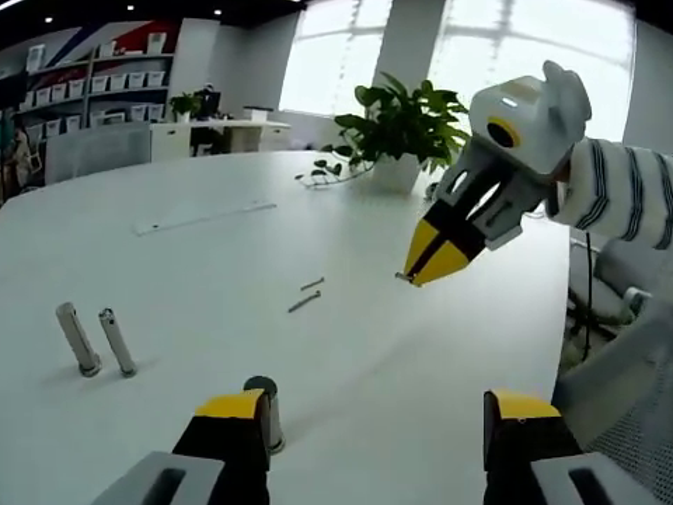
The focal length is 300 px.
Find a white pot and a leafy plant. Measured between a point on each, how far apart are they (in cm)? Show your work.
White pot: pixel (394, 174), depth ≈ 82.9 cm
Leafy plant: pixel (403, 122), depth ≈ 76.1 cm
Offset across the image ≈ 13.8 cm
Depth offset = 82.9 - 76.1 = 6.8 cm
Distance = sqrt(offset across the image^2 + depth offset^2) = sqrt(13.8^2 + 6.8^2) = 15.4 cm
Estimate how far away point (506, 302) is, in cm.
42.4
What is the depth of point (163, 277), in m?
0.299
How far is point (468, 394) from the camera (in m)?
0.250
